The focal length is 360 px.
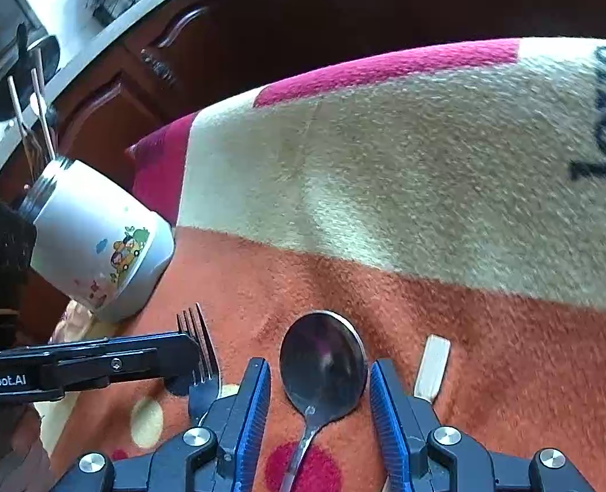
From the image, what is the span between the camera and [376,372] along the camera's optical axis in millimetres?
108

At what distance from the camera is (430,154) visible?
12.8cm

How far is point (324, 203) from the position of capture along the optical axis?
6.67 inches

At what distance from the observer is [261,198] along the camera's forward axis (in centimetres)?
21.2

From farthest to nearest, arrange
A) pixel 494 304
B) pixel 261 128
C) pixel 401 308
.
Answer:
1. pixel 261 128
2. pixel 401 308
3. pixel 494 304

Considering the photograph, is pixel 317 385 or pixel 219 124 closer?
pixel 317 385

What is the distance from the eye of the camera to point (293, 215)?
187mm

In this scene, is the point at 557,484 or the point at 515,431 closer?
the point at 557,484

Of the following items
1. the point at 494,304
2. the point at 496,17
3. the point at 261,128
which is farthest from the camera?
the point at 496,17

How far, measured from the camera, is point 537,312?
0.092 m

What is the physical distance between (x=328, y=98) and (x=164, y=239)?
182 mm

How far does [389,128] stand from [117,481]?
153mm

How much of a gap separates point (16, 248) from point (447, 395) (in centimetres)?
24.1

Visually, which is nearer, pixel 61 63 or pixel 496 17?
pixel 496 17

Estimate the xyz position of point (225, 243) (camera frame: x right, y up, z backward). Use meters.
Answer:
(-0.050, 0.002, -0.230)

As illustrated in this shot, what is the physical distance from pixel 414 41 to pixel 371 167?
83.6cm

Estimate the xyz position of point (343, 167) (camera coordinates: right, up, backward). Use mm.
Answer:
(19, 37, -163)

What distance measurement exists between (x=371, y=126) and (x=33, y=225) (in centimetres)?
22.2

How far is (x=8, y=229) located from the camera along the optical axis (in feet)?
0.522

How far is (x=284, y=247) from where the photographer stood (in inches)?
7.39

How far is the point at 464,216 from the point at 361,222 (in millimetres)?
48

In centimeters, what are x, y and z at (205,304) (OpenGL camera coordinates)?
(-6.0, -3.6, -21.2)

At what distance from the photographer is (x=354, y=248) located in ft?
0.498
